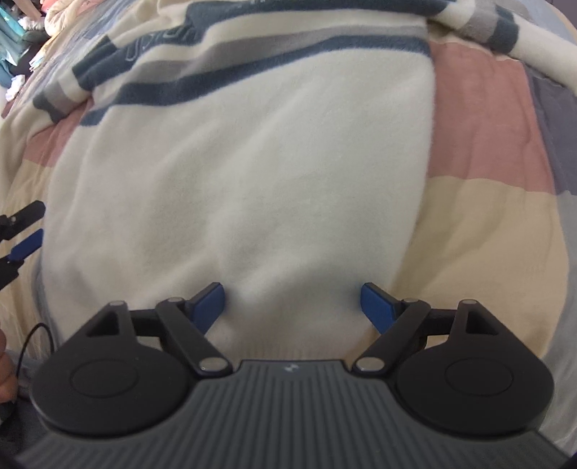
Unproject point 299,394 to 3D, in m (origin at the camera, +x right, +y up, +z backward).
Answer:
(0.001, -0.036, -0.047)

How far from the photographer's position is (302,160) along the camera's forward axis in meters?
0.155

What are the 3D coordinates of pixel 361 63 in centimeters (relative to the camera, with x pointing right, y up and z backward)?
(5.0, 11.7, -16.5)

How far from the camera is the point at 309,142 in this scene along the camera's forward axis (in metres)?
0.156

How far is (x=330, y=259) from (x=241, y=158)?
87 millimetres

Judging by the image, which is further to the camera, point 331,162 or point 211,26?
point 211,26

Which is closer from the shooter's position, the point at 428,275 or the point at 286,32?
the point at 428,275

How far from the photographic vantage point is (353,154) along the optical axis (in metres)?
0.149

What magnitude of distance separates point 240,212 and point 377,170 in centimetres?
8.4

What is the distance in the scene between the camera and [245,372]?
0.176ft

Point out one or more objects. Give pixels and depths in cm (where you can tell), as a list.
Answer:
- thin black cable (40, 325)
- towel (252, 162): 16.5 cm
- bedspread (486, 224): 14.6 cm

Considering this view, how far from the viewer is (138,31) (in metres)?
0.284

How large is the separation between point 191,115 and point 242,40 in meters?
0.084

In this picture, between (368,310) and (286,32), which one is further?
(286,32)

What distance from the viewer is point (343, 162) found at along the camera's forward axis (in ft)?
0.487

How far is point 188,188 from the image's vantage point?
175mm

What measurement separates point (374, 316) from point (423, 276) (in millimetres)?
57

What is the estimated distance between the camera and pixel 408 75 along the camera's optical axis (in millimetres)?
163
